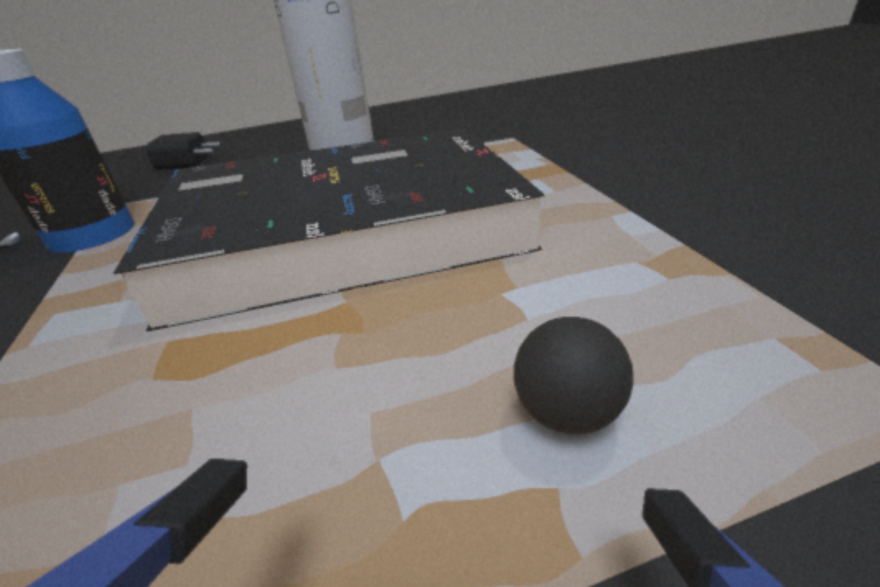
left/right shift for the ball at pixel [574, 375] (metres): 0.037 right
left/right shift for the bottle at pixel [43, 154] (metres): 0.241 left
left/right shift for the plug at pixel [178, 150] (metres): 0.251 left
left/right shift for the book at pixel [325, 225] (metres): 0.065 left
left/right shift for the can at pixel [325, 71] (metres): 0.094 left
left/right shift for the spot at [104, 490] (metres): 0.116 left
